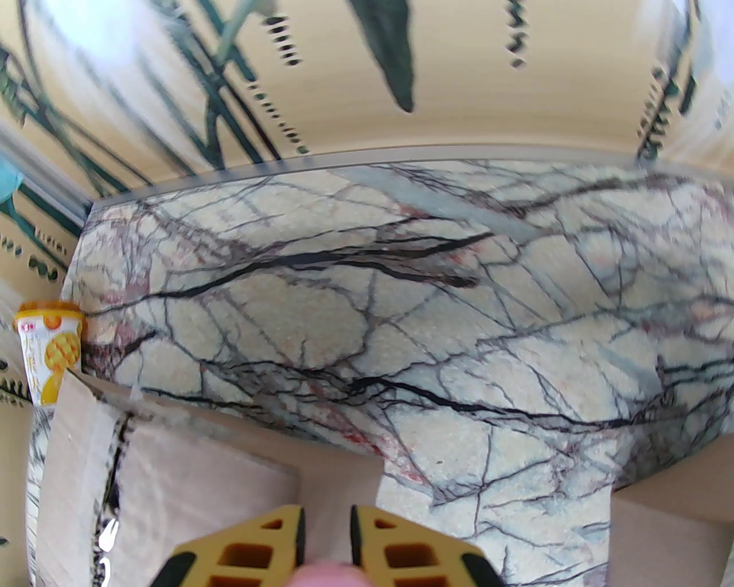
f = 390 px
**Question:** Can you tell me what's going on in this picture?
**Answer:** A yellow and black gripper hovers over a marble-patterned surface with cardboard boxes and a small yellow and white container on it, beside a wall decorated with plants.

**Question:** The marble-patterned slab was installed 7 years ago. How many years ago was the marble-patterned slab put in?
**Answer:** It was installed 7 years ago.

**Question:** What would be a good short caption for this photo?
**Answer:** Gripper above a marbled surface

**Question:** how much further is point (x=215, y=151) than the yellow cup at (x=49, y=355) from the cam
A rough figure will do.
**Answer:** 86 mm

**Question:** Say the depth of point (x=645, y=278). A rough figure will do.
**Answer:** 229 mm

